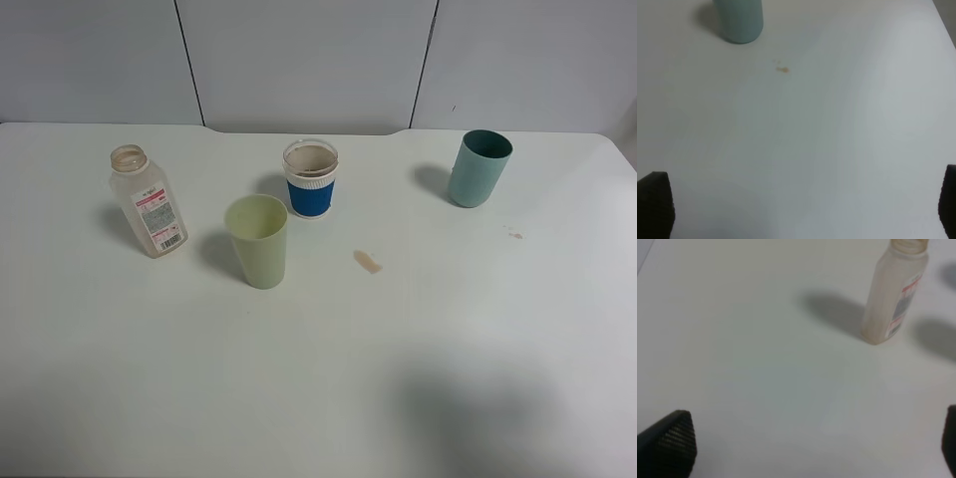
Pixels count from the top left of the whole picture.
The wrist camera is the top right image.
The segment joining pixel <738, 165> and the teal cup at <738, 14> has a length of 0.20 metres.
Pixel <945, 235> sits 0.34 metres from the camera.
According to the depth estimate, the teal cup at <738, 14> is 0.44 metres from the camera.
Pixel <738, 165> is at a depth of 0.37 metres.
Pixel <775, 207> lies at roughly 0.35 metres from the camera.
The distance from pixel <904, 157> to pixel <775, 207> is 0.16 metres.
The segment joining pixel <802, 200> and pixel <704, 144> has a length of 0.14 metres.
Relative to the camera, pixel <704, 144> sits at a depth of 0.39 metres.
